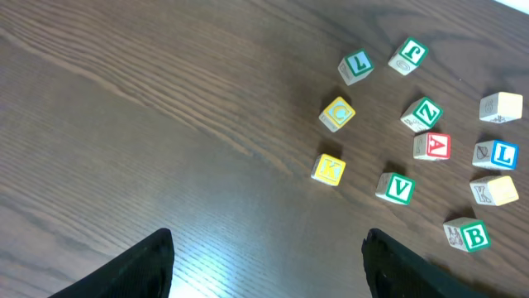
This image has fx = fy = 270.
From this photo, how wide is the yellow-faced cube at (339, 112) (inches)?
Something like 1.5 inches.
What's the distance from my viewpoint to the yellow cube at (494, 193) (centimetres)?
The yellow cube at (494, 193) sits about 31.8 centimetres away.
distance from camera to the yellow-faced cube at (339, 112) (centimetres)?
About 32.9 centimetres from the camera.
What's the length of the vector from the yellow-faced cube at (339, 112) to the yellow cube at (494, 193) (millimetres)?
It comes to 209 millimetres.
